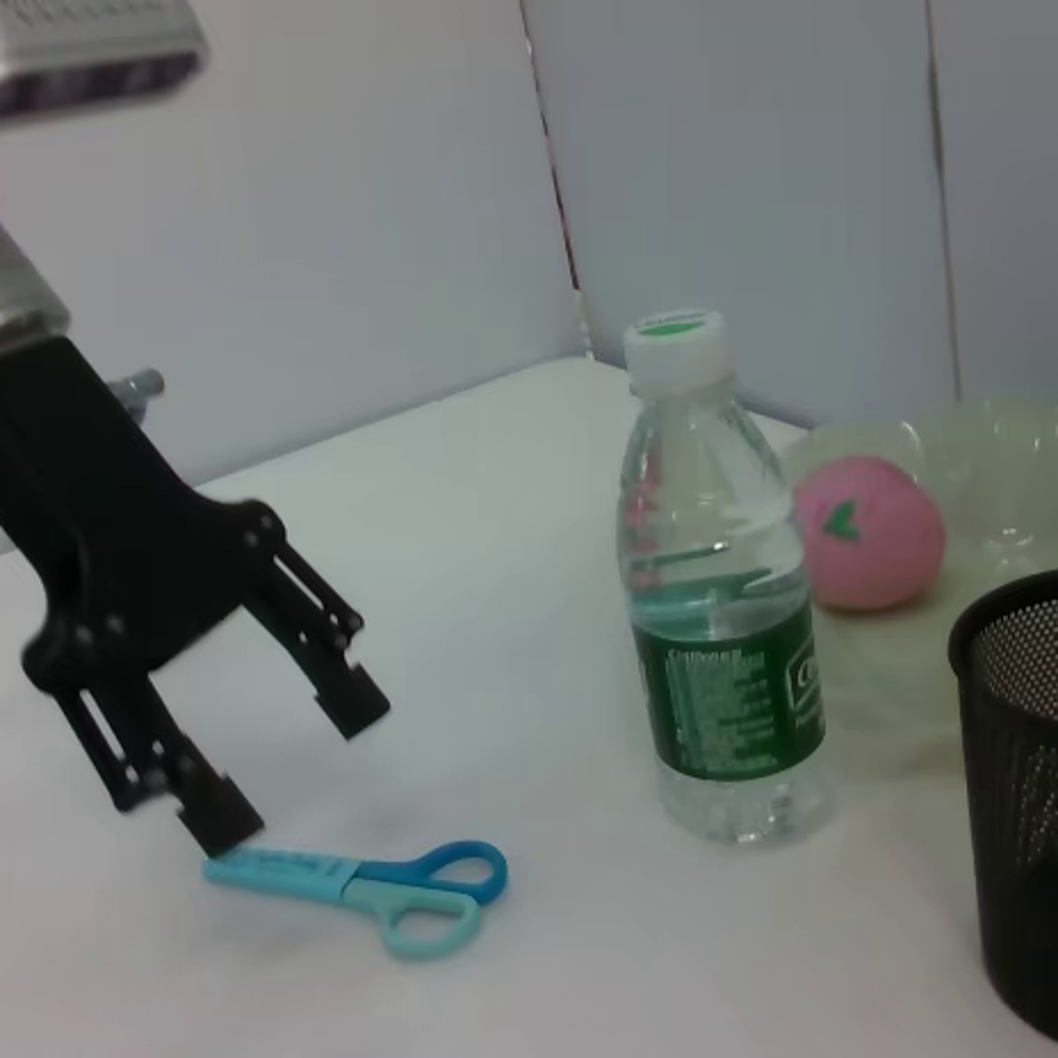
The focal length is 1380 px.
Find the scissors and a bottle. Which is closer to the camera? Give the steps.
Scissors: at (384, 888), depth ≈ 47.4 cm
Bottle: at (710, 546), depth ≈ 42.8 cm
Depths: 42.8 < 47.4
Closer to the camera: bottle
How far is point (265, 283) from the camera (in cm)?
90.6
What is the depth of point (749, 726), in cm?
44.7
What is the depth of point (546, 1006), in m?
0.419
